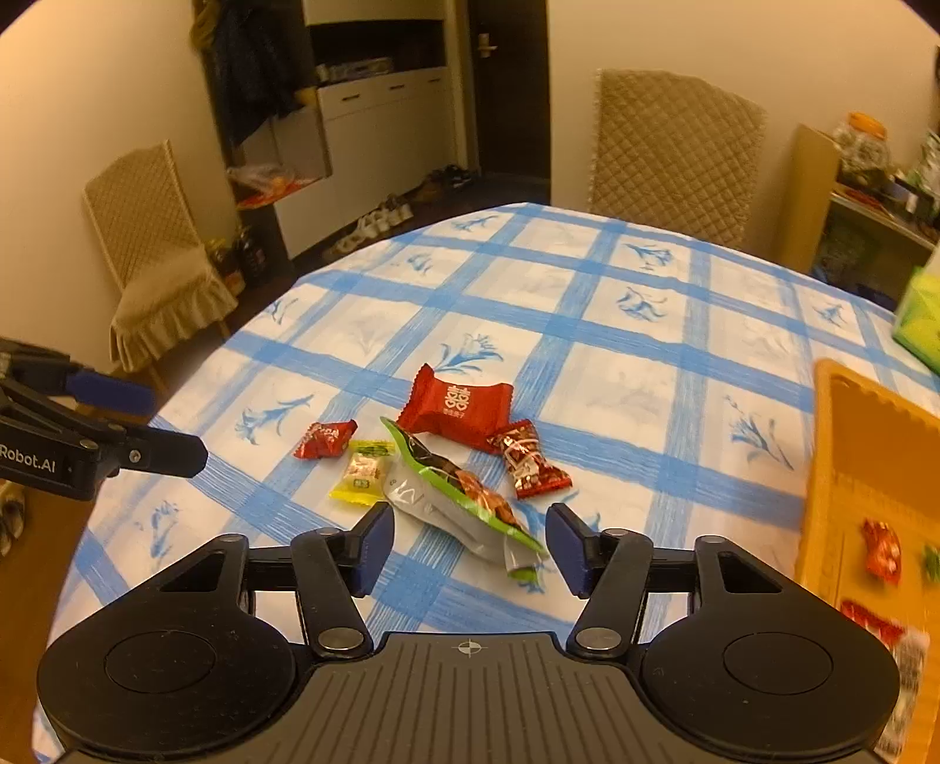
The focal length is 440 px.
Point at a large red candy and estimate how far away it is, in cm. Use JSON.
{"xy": [465, 415], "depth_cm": 26.5}
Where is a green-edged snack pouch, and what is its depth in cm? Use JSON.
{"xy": [426, 483], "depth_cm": 22.3}
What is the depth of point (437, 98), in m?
2.386
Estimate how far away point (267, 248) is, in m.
1.954
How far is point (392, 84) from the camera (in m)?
2.017
